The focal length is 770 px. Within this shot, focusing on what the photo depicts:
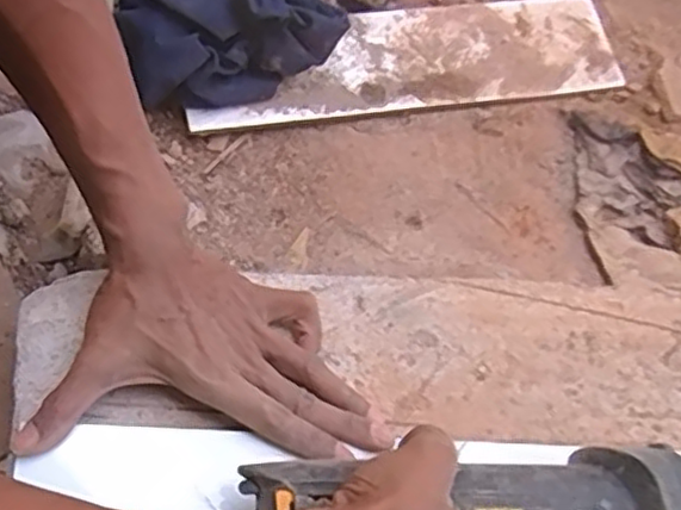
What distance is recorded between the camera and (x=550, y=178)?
68.9 centimetres

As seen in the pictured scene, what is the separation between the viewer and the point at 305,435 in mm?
434

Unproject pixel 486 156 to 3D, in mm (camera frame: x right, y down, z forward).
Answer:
(116, -82, 682)

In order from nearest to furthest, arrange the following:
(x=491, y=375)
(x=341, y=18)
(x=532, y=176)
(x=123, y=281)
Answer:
1. (x=123, y=281)
2. (x=491, y=375)
3. (x=341, y=18)
4. (x=532, y=176)

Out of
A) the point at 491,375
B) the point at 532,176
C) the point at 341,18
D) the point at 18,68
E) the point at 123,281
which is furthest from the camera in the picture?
the point at 532,176

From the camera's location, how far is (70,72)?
35.9 centimetres

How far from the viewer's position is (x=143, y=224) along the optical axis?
0.407 metres

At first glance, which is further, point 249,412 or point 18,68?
point 249,412

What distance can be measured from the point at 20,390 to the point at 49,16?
0.214m

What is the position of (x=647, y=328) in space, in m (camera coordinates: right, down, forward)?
(0.185, 0.045, 0.534)

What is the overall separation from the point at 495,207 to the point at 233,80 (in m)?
0.235

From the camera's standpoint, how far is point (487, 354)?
503mm

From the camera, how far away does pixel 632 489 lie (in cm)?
40.8

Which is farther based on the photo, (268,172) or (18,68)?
(268,172)

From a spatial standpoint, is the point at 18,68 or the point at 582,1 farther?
the point at 582,1

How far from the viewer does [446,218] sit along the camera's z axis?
0.649 metres

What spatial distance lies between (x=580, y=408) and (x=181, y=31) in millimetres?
378

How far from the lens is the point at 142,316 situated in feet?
1.354

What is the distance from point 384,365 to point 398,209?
191mm

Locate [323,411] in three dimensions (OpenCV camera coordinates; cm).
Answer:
(-1.1, 8.9, 44.6)

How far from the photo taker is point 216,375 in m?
0.416

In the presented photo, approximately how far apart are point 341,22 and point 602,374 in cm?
31.6

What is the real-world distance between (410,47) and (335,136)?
108 mm
